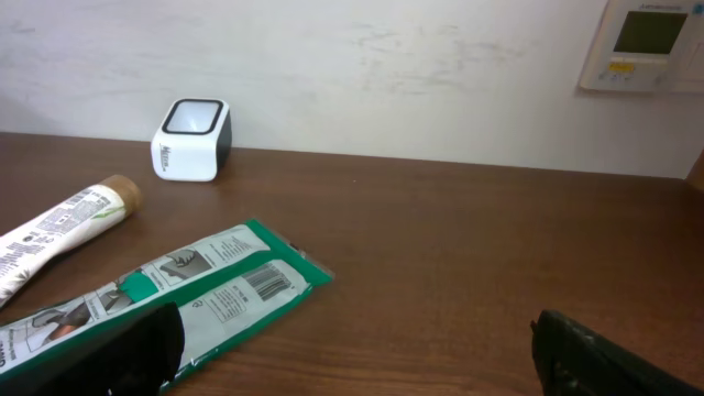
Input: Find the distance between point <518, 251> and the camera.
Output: 16.3 in
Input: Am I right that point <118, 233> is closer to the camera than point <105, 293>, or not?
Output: no
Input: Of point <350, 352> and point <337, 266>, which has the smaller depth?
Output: point <350, 352>
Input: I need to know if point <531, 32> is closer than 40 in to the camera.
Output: yes
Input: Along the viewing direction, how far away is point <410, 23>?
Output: 20.5 in
